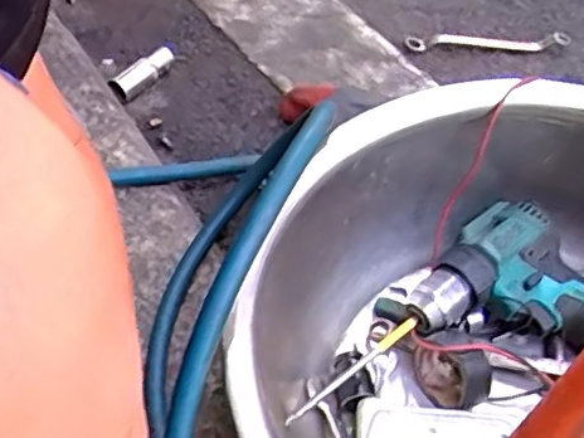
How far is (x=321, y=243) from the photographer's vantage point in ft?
1.85

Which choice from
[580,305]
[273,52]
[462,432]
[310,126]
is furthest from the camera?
[273,52]

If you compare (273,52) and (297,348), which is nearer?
(297,348)

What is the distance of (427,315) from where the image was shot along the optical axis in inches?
21.35

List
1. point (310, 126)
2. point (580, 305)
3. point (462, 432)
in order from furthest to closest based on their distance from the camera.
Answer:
point (580, 305), point (462, 432), point (310, 126)

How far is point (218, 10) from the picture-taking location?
2.797 feet

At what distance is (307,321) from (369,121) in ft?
0.55

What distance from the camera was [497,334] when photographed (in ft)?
1.93

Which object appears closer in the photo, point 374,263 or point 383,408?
point 383,408

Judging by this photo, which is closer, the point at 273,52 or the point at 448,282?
the point at 448,282

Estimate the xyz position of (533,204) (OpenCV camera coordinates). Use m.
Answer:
(0.190, -0.011, 0.577)

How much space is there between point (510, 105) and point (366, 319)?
0.20 meters

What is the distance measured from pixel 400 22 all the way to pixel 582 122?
0.34 meters

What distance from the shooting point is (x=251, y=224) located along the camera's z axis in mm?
416

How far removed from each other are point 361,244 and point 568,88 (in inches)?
7.80

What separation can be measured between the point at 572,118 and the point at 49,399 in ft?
1.76

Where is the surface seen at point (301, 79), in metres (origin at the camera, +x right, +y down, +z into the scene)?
(0.010, -0.147, 0.773)

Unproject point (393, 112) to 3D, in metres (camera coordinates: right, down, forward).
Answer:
(0.075, -0.079, 0.543)

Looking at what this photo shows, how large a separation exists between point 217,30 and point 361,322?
0.42 meters

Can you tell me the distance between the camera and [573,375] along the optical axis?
1.101 ft

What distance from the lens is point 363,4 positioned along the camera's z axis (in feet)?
2.83

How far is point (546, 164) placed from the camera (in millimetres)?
578

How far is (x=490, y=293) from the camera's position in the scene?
0.56 meters
